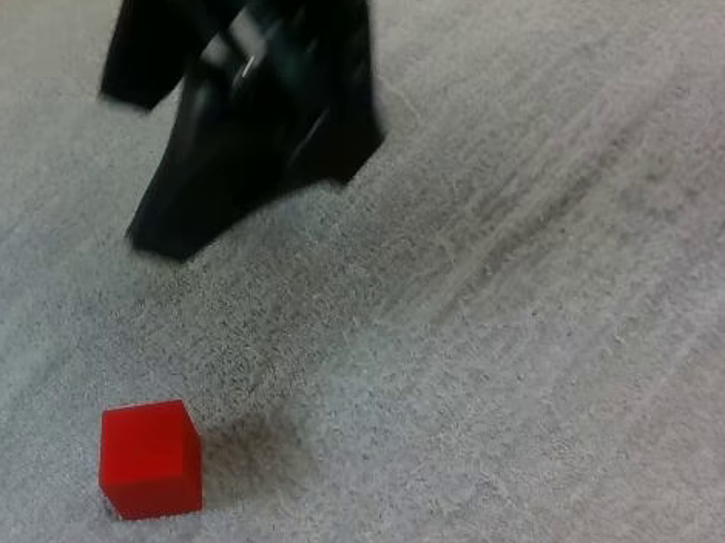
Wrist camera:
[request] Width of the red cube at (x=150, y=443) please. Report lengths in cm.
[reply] I'd say 4.6 cm.
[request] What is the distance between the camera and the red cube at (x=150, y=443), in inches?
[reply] Estimated at 16.0 in.
